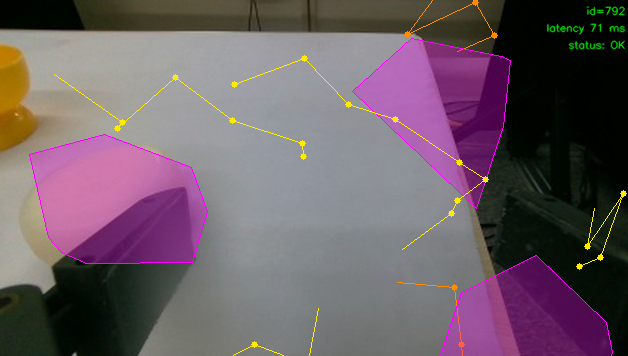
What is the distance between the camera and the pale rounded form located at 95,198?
0.138 metres
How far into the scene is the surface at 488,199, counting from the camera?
1.176 metres
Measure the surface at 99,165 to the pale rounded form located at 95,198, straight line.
0.023 metres
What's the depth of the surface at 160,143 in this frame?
0.231 metres
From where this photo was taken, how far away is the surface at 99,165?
0.153 metres
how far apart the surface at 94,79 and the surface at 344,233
0.313 metres
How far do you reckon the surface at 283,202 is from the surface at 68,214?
0.098 metres
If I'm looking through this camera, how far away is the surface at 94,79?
0.323 metres
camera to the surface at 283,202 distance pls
0.181 metres
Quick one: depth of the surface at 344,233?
0.163 metres
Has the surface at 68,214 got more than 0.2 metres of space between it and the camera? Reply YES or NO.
NO
